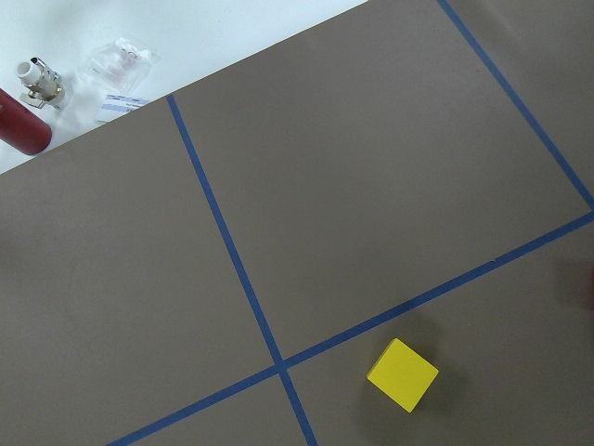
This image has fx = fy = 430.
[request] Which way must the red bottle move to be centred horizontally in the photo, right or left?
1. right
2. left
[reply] 1
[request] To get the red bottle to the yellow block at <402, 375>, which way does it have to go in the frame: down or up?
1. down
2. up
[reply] 1
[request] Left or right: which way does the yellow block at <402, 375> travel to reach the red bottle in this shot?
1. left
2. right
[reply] 1
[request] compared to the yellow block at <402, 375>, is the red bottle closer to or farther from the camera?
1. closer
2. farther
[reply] 2
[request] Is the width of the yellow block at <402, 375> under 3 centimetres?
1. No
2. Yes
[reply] 1
